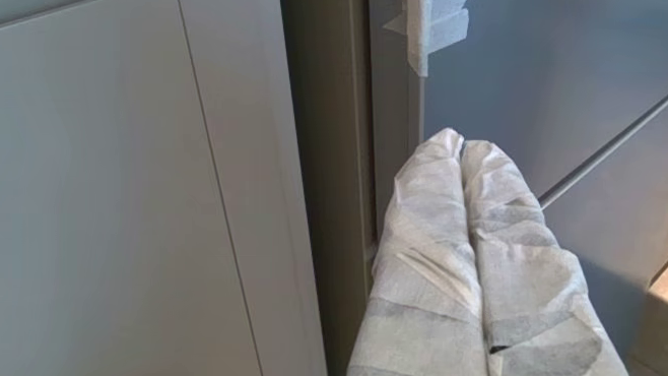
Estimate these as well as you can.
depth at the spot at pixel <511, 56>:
478 millimetres
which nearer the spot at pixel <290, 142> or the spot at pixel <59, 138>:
the spot at pixel <59, 138>
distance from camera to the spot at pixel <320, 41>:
473 millimetres
